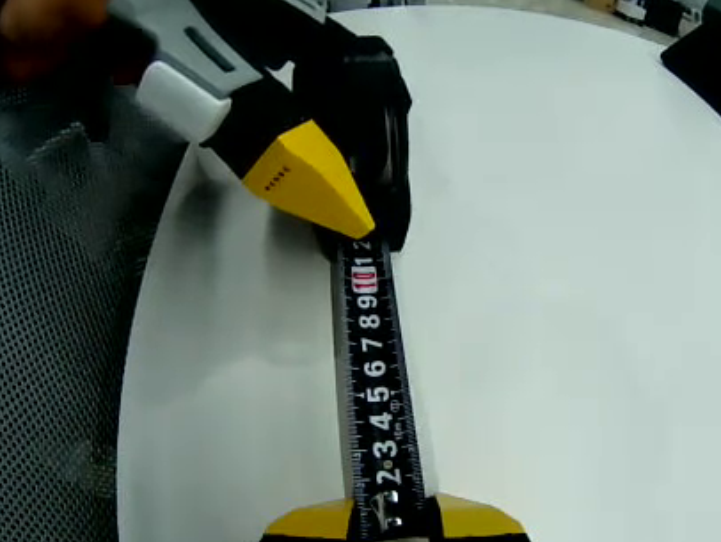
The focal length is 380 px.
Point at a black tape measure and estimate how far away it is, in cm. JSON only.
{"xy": [379, 429], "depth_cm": 12.3}
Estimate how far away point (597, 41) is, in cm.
32.9
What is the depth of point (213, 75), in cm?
9.3
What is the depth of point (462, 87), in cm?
24.7
